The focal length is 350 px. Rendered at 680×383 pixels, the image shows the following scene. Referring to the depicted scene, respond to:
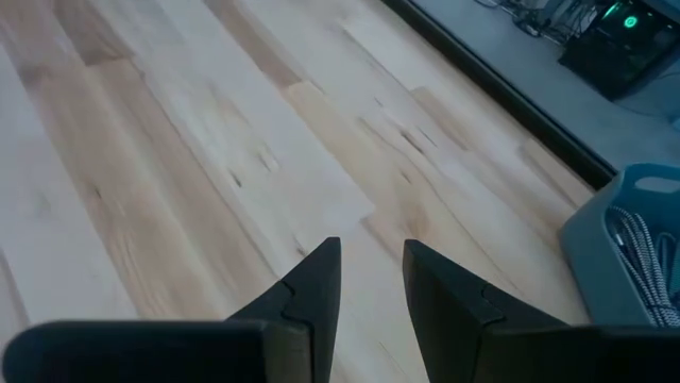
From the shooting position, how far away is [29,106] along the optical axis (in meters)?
0.253

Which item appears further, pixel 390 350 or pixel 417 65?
pixel 417 65

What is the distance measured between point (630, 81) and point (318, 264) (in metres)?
2.958

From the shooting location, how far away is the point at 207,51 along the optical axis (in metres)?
0.332

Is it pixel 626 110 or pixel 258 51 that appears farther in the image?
pixel 626 110

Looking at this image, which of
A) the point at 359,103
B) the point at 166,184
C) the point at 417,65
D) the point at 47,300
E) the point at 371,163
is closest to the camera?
the point at 47,300

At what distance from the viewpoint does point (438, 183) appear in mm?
312

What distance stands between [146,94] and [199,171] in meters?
0.090

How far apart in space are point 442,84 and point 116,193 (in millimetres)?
338

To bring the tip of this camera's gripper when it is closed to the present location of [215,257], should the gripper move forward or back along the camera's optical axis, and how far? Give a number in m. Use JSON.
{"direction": "forward", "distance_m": 0.116}

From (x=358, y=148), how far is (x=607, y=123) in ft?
8.252

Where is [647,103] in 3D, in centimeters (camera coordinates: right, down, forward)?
(213.5, -62.5, 240.1)

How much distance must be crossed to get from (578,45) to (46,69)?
2.955 metres

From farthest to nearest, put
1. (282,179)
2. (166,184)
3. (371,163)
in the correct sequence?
1. (371,163)
2. (282,179)
3. (166,184)

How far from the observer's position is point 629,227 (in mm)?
279

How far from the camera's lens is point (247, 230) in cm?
24.2

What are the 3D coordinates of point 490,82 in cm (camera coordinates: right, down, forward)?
(17.7, -13.1, 40.7)

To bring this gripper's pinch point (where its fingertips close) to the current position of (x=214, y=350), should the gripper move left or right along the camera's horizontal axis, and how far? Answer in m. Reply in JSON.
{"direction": "left", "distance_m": 0.024}

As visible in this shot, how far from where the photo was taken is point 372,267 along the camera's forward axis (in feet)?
0.820

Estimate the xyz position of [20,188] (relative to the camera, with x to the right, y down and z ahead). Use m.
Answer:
(-0.203, -0.003, 0.219)

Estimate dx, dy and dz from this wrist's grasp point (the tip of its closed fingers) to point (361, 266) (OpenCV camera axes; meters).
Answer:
(0.005, 0.033, 0.139)

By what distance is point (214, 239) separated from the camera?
0.762 ft

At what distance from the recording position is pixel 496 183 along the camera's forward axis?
330 millimetres

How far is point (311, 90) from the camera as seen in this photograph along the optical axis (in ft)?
1.107

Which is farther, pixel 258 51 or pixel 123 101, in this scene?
pixel 258 51

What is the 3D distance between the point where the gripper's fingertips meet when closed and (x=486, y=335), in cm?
5.3

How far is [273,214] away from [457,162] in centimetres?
18.5
